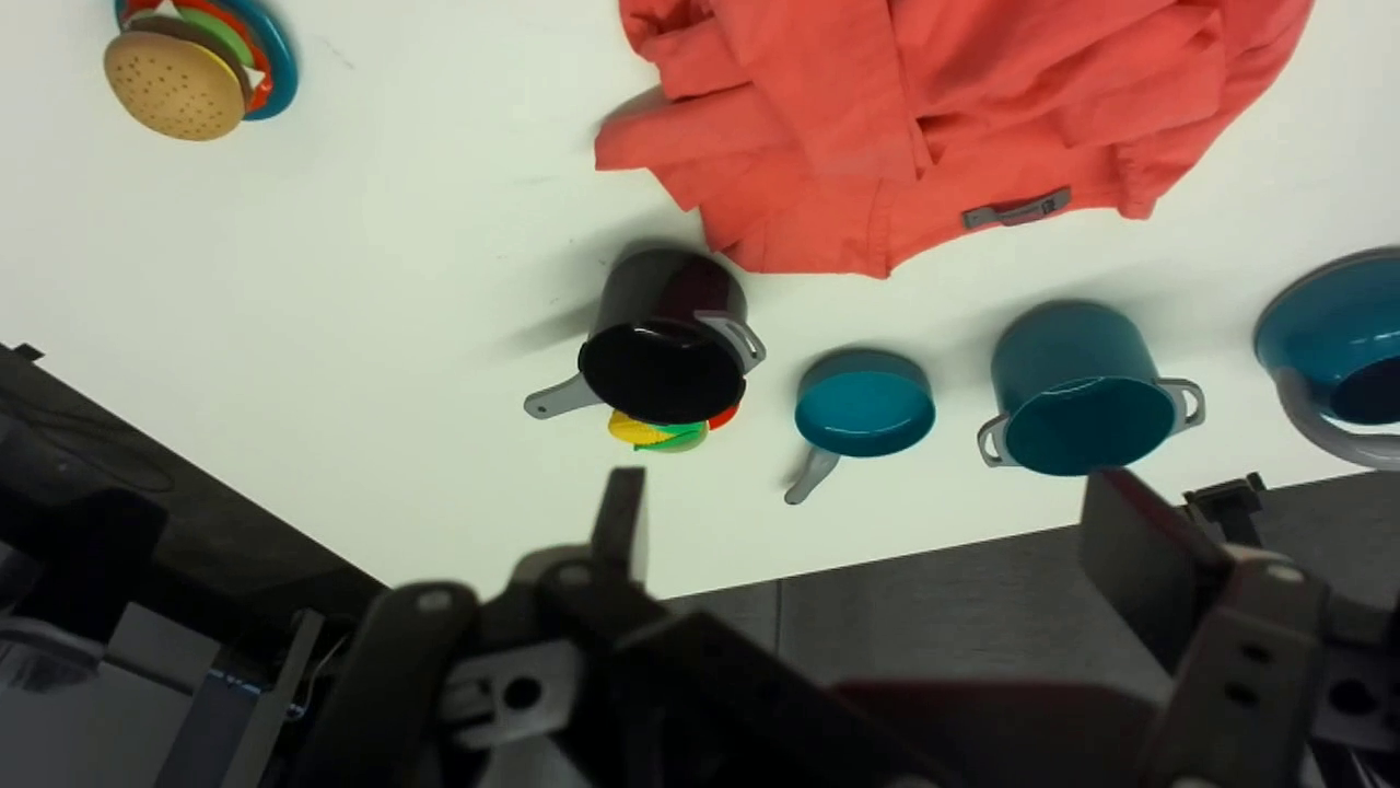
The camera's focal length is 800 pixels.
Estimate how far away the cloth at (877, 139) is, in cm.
49.0
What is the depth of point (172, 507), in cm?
251.0
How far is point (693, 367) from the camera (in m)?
0.589
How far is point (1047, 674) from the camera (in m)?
1.052
